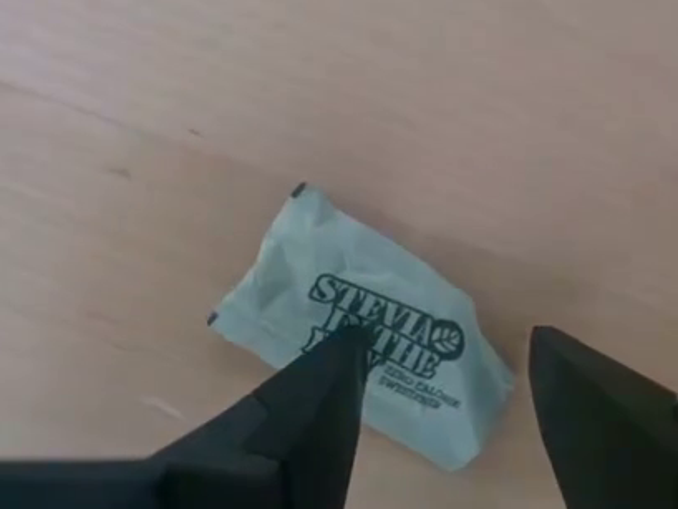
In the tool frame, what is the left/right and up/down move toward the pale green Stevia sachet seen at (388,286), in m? 0.011 m to the left and 0.019 m up, then it's aligned.
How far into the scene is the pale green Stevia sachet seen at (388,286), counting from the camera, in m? Roughly 0.098 m from the viewpoint.
